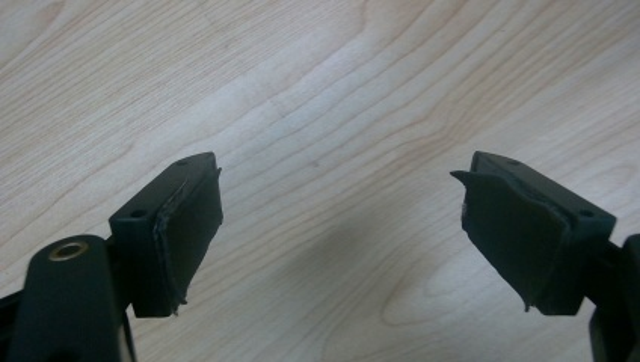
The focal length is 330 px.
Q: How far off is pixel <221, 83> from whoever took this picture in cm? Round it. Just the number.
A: 16
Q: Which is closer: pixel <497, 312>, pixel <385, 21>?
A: pixel <497, 312>
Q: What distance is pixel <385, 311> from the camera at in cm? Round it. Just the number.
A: 14
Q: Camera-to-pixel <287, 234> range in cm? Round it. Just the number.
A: 15
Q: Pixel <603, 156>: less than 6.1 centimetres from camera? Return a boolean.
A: False
